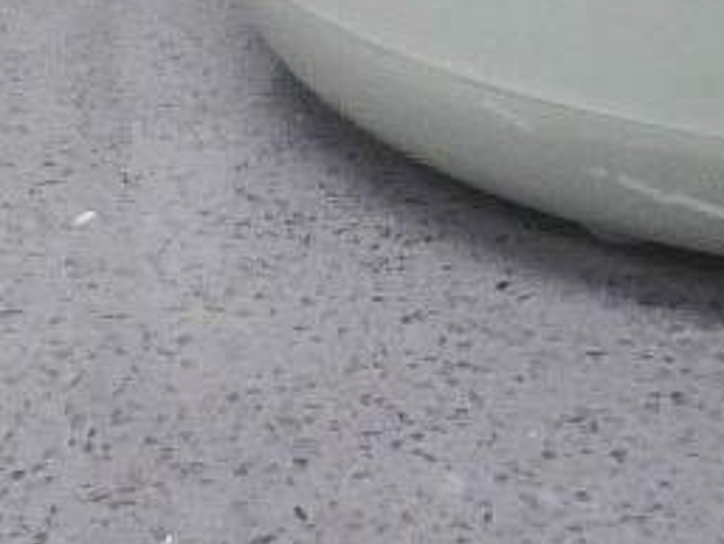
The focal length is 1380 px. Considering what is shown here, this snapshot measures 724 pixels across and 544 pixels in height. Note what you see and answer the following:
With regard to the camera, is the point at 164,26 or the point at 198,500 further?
the point at 164,26

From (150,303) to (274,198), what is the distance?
4.6cm

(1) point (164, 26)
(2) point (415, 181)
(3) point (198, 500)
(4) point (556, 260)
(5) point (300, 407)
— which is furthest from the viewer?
(1) point (164, 26)

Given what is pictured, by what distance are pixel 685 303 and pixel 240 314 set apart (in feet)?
0.26

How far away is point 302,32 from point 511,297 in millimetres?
64

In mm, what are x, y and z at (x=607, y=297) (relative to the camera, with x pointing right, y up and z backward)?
(43, -5, -257)

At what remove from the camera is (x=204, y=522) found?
0.652 feet

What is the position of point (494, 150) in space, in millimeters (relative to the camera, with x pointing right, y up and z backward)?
(22, 21, -246)

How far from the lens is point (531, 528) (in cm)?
20.2

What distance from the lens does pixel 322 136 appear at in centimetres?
31.0

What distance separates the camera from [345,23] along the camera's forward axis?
25.4cm

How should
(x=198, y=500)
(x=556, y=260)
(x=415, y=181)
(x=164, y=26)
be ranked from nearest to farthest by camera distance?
(x=198, y=500) → (x=556, y=260) → (x=415, y=181) → (x=164, y=26)

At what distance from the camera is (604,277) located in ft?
0.87

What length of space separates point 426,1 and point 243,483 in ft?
0.29

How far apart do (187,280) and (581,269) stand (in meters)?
0.07

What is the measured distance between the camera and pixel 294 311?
24.8cm

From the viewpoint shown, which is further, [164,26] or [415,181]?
[164,26]

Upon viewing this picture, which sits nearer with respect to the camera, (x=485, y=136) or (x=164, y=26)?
(x=485, y=136)

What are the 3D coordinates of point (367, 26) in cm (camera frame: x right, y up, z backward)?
(0.1, 4.3, -24.9)

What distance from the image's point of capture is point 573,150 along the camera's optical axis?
23.5 cm

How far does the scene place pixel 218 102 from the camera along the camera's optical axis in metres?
0.33

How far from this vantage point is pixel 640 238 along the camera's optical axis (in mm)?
253
